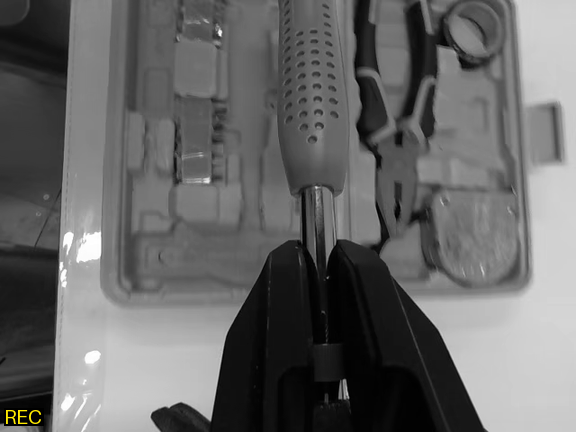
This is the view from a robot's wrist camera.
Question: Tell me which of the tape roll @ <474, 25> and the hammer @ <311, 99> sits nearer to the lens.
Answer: the hammer

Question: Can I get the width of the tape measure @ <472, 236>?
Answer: 0.056 meters

